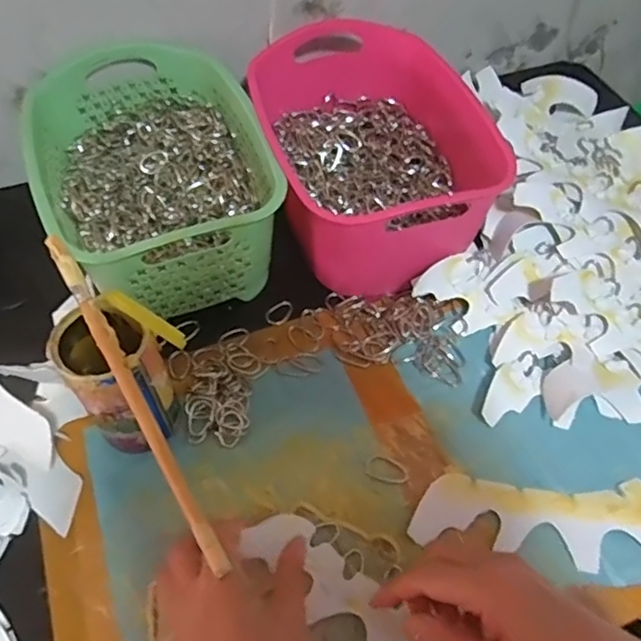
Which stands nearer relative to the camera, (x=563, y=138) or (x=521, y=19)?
(x=563, y=138)

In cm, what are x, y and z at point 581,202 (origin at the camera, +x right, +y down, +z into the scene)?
(25.2, -11.4, 57.6)

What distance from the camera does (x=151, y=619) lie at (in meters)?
0.41

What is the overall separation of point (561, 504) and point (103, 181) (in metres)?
0.49

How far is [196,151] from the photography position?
0.60 m

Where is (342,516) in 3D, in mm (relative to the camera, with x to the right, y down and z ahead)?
(16, 148, 449)

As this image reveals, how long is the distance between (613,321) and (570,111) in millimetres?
288

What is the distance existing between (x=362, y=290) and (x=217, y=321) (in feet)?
0.45

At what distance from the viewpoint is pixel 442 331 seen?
21.39 inches

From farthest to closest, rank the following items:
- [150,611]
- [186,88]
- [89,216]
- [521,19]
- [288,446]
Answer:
1. [521,19]
2. [186,88]
3. [89,216]
4. [288,446]
5. [150,611]

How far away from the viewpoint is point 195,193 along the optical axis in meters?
0.59

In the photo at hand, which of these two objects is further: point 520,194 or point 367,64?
point 367,64

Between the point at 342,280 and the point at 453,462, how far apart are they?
0.19 m

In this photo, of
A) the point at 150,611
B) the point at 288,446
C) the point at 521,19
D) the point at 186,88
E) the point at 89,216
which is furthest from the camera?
the point at 521,19

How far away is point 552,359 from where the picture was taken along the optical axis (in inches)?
21.01

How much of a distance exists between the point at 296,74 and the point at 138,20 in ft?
0.56

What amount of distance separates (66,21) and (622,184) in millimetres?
558

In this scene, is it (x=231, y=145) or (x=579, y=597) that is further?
(x=231, y=145)

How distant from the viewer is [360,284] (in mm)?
557

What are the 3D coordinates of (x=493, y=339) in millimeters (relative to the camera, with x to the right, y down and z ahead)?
(156, 17, 540)

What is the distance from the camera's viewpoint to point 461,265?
1.800ft

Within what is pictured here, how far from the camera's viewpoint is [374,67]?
643mm

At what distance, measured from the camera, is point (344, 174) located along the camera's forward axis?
0.63 m
